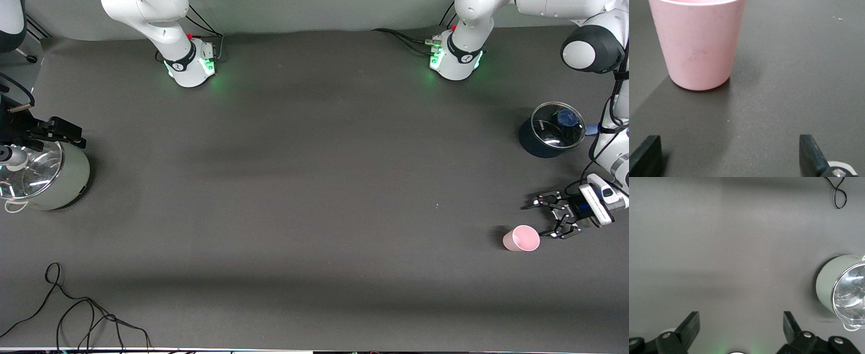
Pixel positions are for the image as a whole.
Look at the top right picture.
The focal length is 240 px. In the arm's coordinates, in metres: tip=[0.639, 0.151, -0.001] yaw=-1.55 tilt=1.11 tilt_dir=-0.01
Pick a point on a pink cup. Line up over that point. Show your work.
Pink cup: at (697, 31)
Where the gripper would land: (731, 151)
Gap right in the image: about -0.028 m
Gap up in the image: about 0.045 m
Image right, in the arm's axes = (cos(yaw), sin(yaw)) = (cos(-1.55), sin(-1.55)) = (0.021, -1.000)
Image up, in the arm's axes = (-sin(yaw), cos(yaw)) = (1.000, 0.021)
Move = gap right * image right + gap up * image up = -0.028 * (0.021, -1.000) + 0.045 * (1.000, 0.021) = (0.044, 0.029) m
Target = tip + move = (0.639, 0.151) + (0.044, 0.029) = (0.683, 0.180) m
Distance to move = sqrt(0.044^2 + 0.029^2) = 0.053 m
Already lined up (within 0.02 m)? 0.053 >= 0.02, so no
